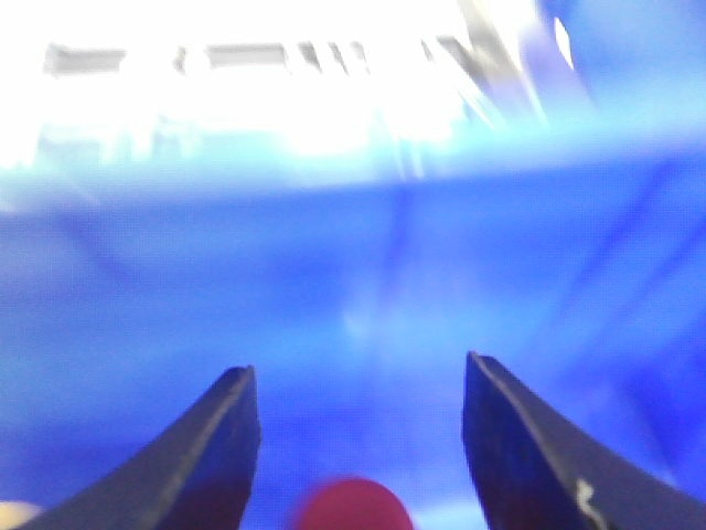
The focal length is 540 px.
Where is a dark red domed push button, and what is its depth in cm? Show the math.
Pixel: (349, 502)
Opposite edges: (306, 504), (402, 504)
Size in pixels = 402 − 306 = 96 px
Physical size ≈ 3.0 cm
Depth = focal length × physical size ÷ size in pixels = 540 × 3.0 ÷ 96 = 16.9 cm
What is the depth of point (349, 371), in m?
0.188
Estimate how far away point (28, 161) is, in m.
0.119
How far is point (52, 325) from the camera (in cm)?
13.6
